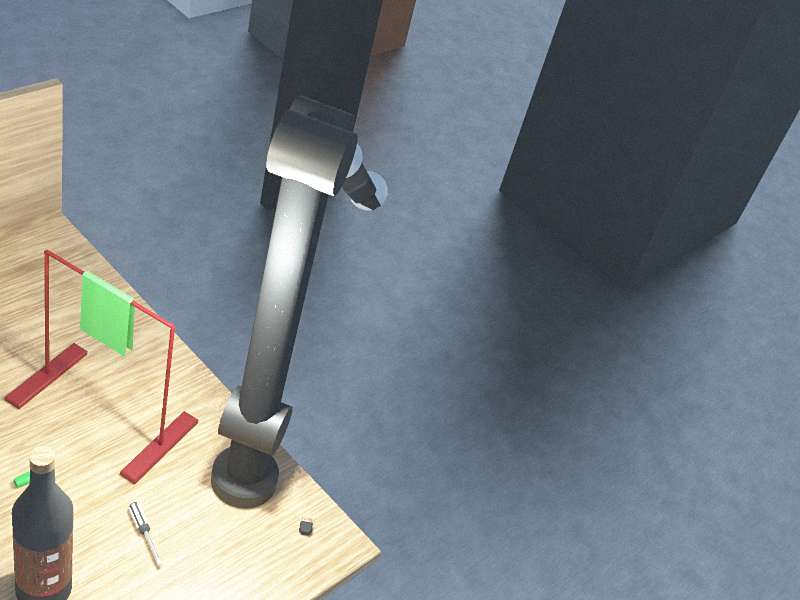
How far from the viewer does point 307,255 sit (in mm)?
1387

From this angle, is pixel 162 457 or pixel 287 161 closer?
pixel 287 161

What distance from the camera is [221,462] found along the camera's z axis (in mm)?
1699

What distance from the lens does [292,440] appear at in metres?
2.643

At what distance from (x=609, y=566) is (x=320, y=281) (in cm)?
111.9

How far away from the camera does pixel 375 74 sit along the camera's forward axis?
394.3 cm

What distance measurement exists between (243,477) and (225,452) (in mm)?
68

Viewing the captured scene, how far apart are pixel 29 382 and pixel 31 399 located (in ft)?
0.098

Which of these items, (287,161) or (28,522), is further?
(28,522)

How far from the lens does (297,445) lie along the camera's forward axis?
2636mm

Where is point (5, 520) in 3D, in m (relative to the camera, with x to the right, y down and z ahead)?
(-0.578, 0.323, 1.584)

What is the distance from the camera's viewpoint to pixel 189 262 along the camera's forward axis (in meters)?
3.018

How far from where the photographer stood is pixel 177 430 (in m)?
1.754

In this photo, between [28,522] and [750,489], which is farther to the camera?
[750,489]

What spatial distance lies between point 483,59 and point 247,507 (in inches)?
112.67

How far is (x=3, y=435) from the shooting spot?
1.690 m

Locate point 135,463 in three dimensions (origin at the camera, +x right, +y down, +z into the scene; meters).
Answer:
(-0.414, 0.256, 1.691)
